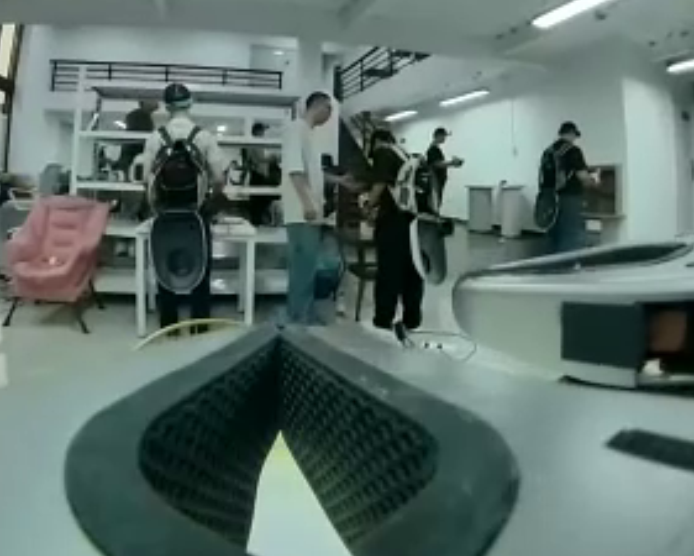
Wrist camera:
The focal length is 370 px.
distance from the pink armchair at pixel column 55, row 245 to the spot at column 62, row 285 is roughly 0.448 m
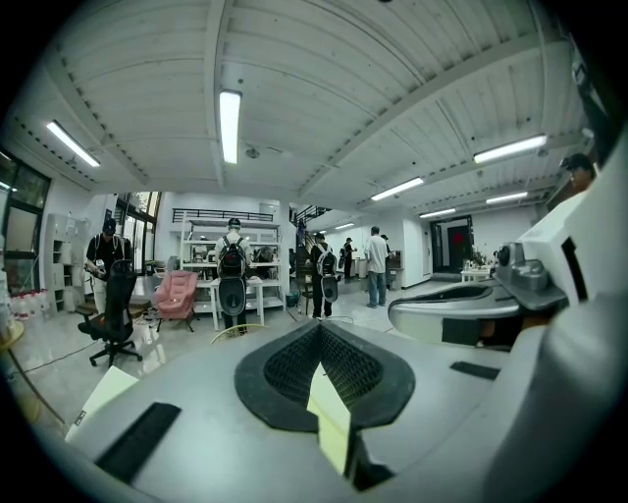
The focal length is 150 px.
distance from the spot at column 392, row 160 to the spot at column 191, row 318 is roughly 4.546 m
